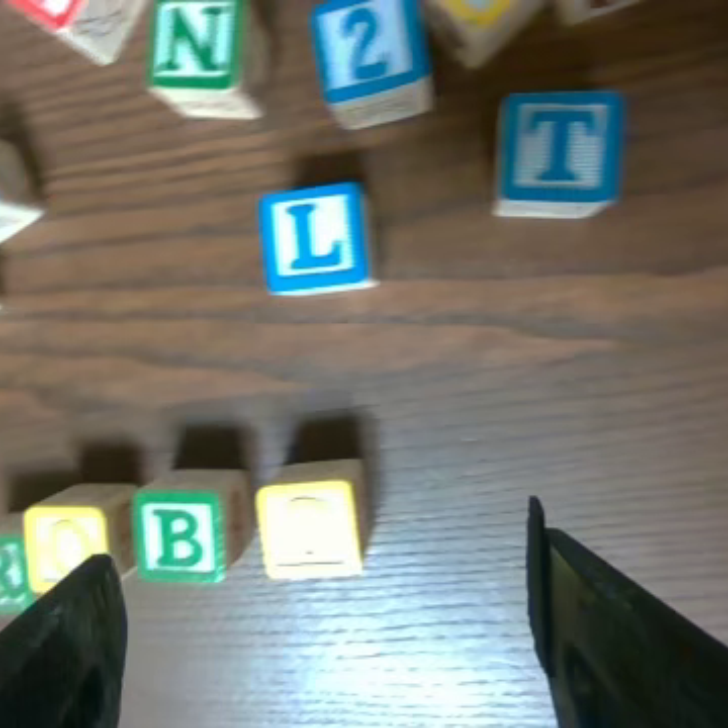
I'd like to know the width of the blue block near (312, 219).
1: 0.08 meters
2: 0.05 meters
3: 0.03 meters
3
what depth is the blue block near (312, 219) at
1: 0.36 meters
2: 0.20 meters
2
